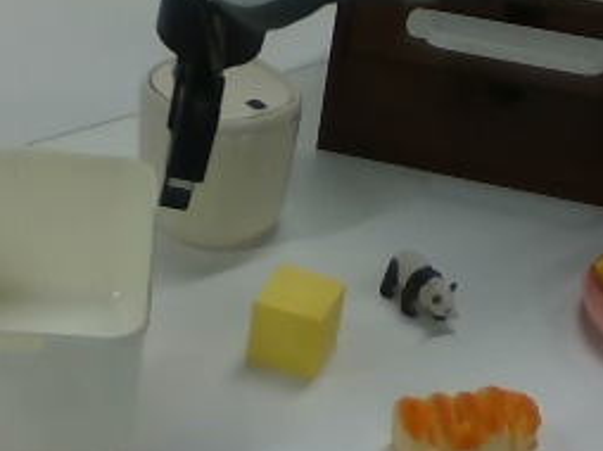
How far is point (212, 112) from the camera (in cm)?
94.6
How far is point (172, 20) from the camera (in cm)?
95.1
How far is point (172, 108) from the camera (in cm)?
98.7
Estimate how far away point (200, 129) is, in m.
0.952
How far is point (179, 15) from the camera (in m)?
0.945
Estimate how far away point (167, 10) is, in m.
0.952
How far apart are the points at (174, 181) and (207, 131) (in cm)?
6.1
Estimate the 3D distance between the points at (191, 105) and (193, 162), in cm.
4.8
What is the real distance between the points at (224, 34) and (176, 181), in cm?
11.5
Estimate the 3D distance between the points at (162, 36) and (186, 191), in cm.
11.0
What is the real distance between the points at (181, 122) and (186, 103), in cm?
1.3
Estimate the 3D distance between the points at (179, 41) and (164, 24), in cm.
1.6
